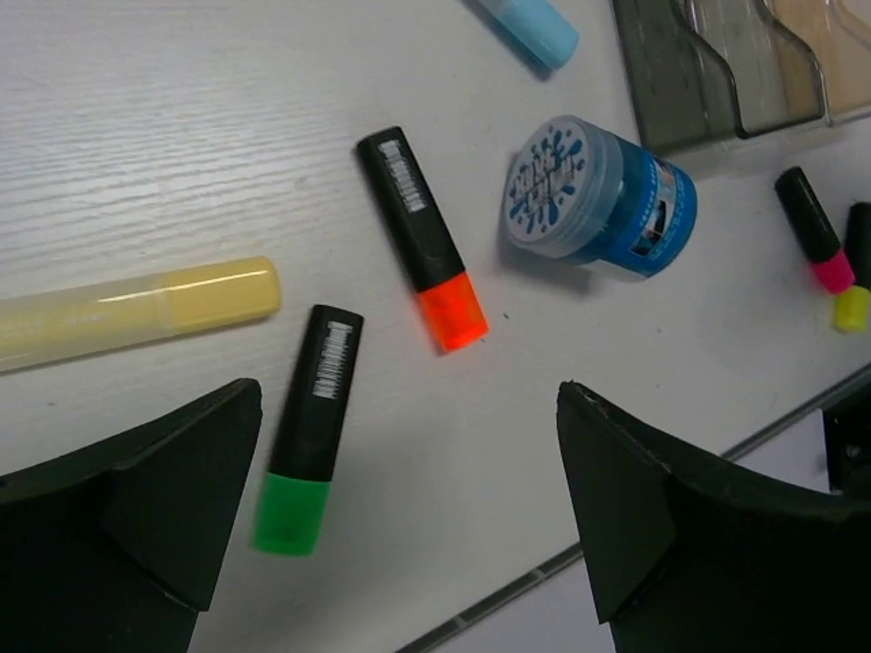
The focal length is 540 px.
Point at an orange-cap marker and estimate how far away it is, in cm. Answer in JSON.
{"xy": [413, 216], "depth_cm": 23.9}
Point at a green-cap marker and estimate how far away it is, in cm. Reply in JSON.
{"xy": [294, 493], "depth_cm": 21.8}
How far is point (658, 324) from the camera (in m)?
0.334
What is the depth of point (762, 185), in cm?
38.0
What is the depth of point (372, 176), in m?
0.238
